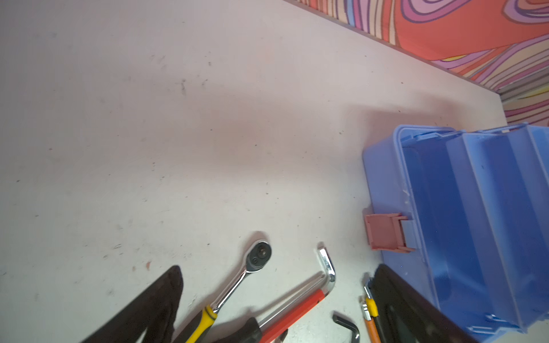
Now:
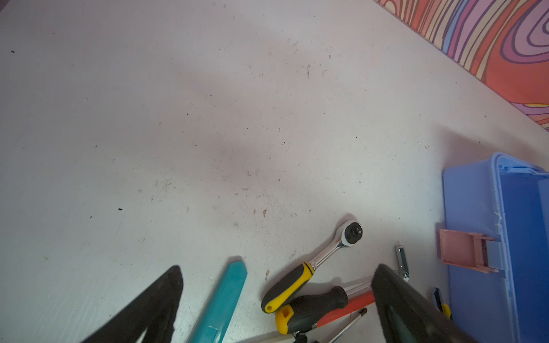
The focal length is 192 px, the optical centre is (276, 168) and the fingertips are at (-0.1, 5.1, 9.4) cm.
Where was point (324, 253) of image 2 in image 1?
[230, 286]
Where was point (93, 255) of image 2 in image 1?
out of view
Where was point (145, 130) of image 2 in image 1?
out of view
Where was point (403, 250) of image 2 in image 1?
[326, 251]
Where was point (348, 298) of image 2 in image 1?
[261, 330]
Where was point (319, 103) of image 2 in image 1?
[203, 119]
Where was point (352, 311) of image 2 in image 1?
[269, 341]
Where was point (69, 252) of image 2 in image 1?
out of view
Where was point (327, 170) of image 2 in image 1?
[223, 192]
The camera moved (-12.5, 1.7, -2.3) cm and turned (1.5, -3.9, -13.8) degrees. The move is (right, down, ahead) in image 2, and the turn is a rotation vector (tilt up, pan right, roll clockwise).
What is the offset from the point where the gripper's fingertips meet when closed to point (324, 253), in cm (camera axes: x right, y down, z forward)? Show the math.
Same point in image 1: (230, 286)
Lens distortion: small
With the camera's turn undone = (230, 286) rotated by (-1.5, 3.9, 13.8) degrees = (216, 278)
Disparity in x = 216 - 324 = -108 px
Pixels from centre = 216 - 276 = -60 px
Depth = (focal length · move right - pixels from centre · move ahead) / disparity = (192 · (-12.5) - (-60) · (-2.3)) / (-108) = (-2400 - 138) / (-108) = -2538 / (-108) = 23.5 cm
Right of the camera ≈ 6.0 cm
Down from the camera ≈ 9.7 cm
Offset = (right, down, depth) - fingertips = (6.0, 9.7, 23.5) - (-0.1, 5.1, 9.4) = (6.1, 4.6, 14.1) cm
Between the fingers? no
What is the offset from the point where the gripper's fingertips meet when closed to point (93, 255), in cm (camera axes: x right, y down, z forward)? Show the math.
Same point in image 1: out of view, so can't triangulate
Depth ≈ 17.4 cm
Right of the camera ≈ -16.6 cm
Down from the camera ≈ 7.4 cm
Offset = (right, down, depth) - fingertips = (-16.6, 7.4, 17.4) - (-0.1, 5.1, 9.4) = (-16.5, 2.3, 8.0) cm
Between the fingers? no
